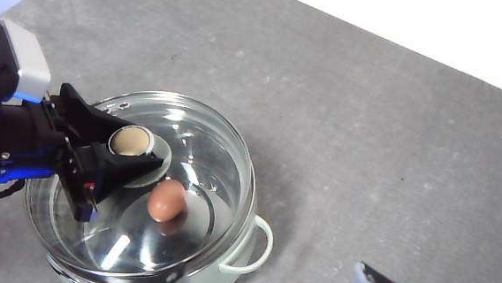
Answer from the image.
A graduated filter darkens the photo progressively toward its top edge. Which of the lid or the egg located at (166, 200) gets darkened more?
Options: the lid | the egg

the lid

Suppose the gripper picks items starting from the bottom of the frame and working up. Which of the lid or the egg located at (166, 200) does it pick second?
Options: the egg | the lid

the lid

